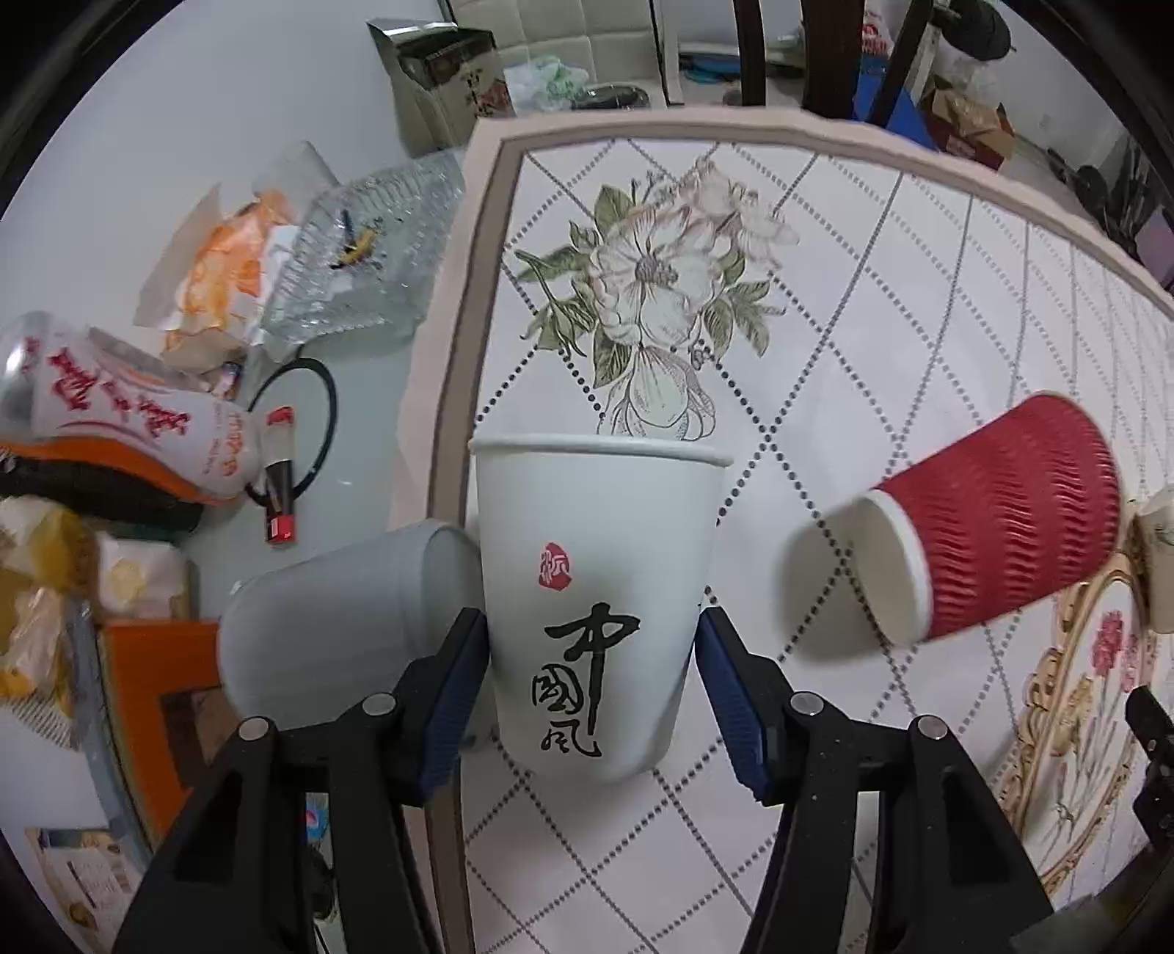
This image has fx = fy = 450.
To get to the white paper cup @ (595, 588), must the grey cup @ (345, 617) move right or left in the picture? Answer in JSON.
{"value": "right"}
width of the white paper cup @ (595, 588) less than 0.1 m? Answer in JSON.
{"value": true}
